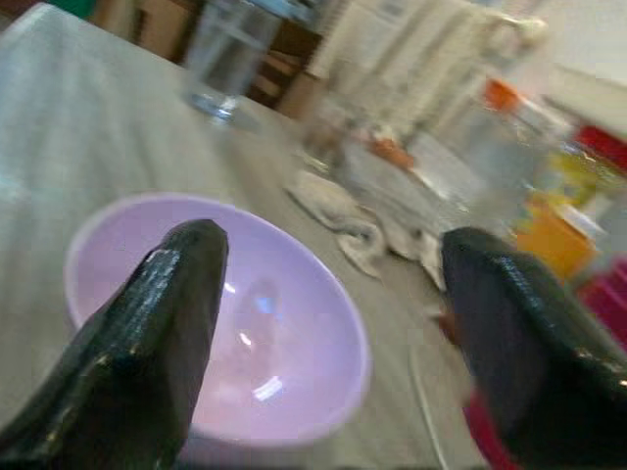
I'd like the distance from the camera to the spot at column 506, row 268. 7.1 centimetres
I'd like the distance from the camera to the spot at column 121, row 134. 35.1 centimetres
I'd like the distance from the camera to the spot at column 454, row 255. 9.5 centimetres
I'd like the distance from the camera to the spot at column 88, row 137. 31.9 centimetres
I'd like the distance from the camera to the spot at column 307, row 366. 20.6 centimetres
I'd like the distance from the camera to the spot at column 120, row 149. 33.1 centimetres
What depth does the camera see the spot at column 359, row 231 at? 43.0 centimetres
